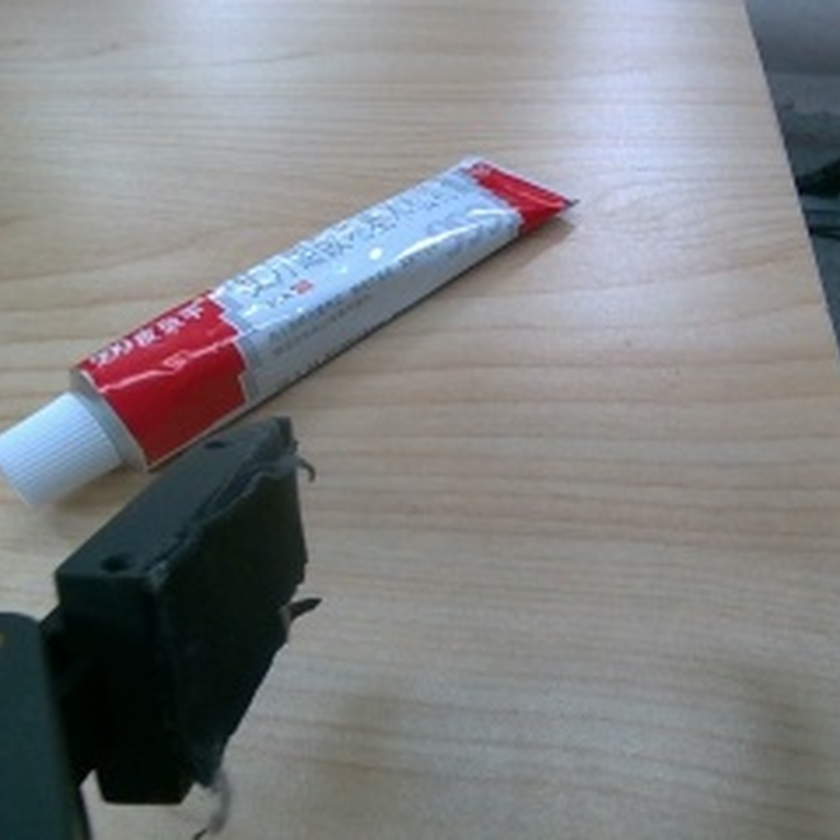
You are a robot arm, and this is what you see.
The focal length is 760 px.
What width must the gripper clear to close on the tube? Round it. Tell me briefly.

Around 2cm across.

How long is the tube? Round it. Tell me briefly.

It comes to about 13cm.

